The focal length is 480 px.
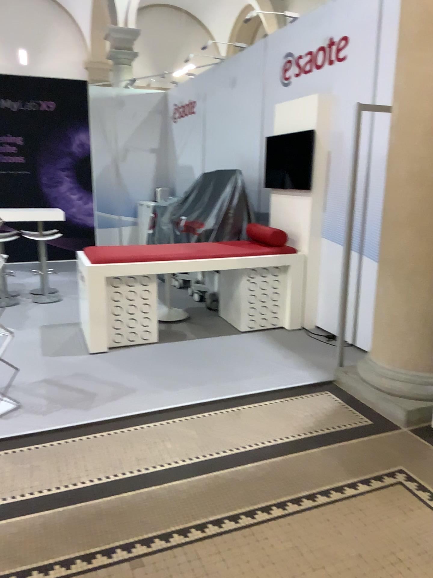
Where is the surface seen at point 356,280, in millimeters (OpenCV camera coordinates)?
(1036, -20, 3527)

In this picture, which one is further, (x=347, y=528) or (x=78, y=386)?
(x=78, y=386)

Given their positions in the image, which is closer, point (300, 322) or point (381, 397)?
point (381, 397)

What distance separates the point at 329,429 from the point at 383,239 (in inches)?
47.9

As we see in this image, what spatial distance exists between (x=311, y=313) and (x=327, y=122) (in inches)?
70.6

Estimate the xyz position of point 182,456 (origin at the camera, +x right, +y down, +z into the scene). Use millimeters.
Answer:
(-176, 924, 2555)

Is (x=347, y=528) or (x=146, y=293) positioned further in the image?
(x=146, y=293)

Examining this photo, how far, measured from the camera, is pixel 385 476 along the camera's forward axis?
2.40m

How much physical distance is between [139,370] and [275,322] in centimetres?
160

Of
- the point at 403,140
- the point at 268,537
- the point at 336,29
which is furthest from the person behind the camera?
the point at 336,29

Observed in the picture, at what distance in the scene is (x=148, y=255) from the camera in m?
4.30

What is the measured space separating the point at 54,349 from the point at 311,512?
2675mm

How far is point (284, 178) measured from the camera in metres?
4.61

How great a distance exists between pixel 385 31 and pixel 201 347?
2.87 metres

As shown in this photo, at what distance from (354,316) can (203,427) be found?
1.38m

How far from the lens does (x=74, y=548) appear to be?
6.33 ft

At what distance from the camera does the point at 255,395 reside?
3301 mm

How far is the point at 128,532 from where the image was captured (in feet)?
6.61

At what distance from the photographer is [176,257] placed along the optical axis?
14.0 feet

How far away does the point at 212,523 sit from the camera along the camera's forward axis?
2.07 meters

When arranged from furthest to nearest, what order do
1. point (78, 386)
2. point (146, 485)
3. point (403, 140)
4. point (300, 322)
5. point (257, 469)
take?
point (300, 322), point (78, 386), point (403, 140), point (257, 469), point (146, 485)

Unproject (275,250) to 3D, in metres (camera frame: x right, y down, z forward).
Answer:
(0.56, -0.30, 4.52)

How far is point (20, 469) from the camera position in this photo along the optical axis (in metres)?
2.43
